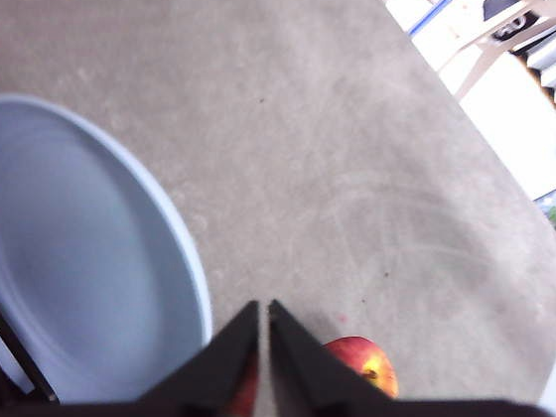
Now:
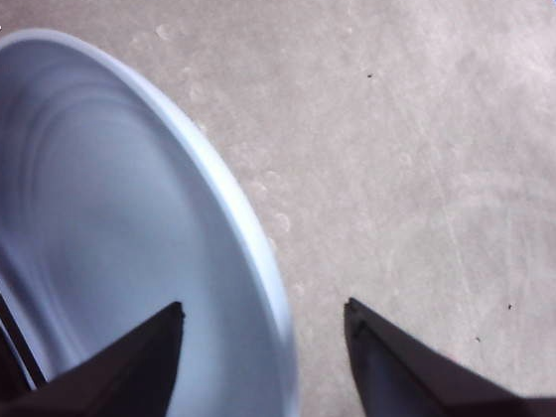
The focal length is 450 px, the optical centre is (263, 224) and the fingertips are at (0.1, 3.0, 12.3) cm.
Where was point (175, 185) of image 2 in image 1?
[117, 192]
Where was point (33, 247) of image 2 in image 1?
out of view
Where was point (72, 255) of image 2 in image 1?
[34, 254]
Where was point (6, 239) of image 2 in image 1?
out of view
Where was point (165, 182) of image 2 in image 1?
[109, 191]
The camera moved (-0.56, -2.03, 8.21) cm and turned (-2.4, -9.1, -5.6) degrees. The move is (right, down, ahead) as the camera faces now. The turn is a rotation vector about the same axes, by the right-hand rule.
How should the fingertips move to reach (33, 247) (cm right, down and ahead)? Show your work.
Same point in image 1: out of view, so can't triangulate
Estimated depth: about 22.2 cm
Right of the camera = (x - centre x) * depth / focal length = (33 - 263) * 22.2 / 450 = -11.3 cm
Down from the camera = (y - centre y) * depth / focal length = (247 - 224) * 22.2 / 450 = 1.1 cm
From the fingertips = (right, down, depth) - fingertips = (-11.3, 1.1, 22.2) - (0.1, 3.0, 12.3) = (-11.4, -1.9, 9.9) cm
Would closing now pinch that exact spot? no
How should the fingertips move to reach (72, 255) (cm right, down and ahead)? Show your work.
Same point in image 1: (34, 254)
Lens distortion: small
Without the rotation = (34, 254) rotated by (2.4, 9.1, 5.6) degrees = (117, 216)
Shift in x = 117 - 72 = 45 px
Pixels from centre = 117 - 263 = -146 px
Depth = (focal length * move right - pixels from centre * move ahead) / shift = (450 * (-0.56) - (-146) * 8.21) / 45 = (-252 - (-1198.66)) / 45 = 946.66 / 45 = 21.0 cm
Right of the camera = (x - centre x) * depth / focal length = (72 - 263) * 21.0 / 450 = -8.9 cm
Down from the camera = (y - centre y) * depth / focal length = (255 - 224) * 21.0 / 450 = 1.4 cm
From the fingertips = (right, down, depth) - fingertips = (-8.9, 1.4, 21.0) - (0.1, 3.0, 12.3) = (-9.0, -1.6, 8.7) cm
Would closing now pinch that exact spot? no
